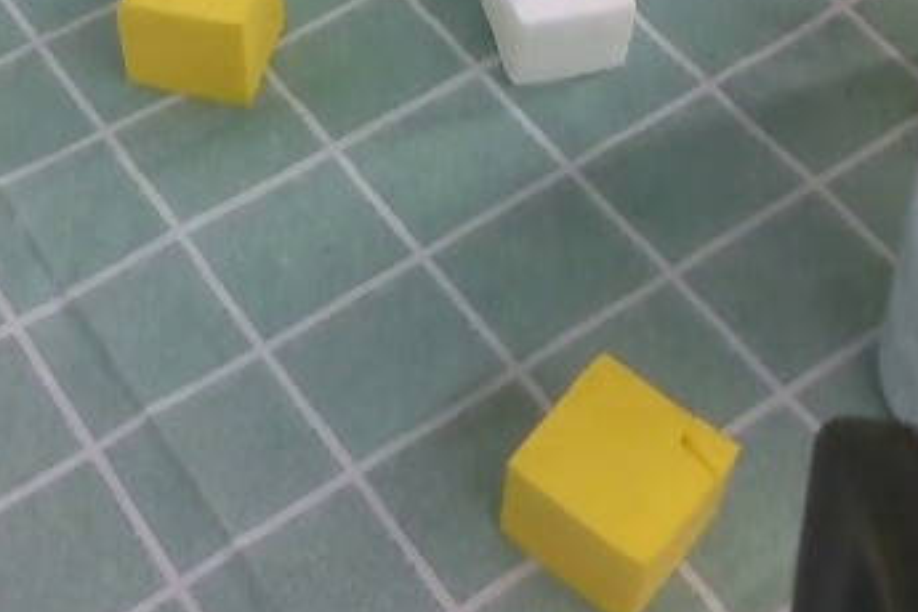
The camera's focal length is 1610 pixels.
The yellow cube near <621, 482> measures 4cm across.
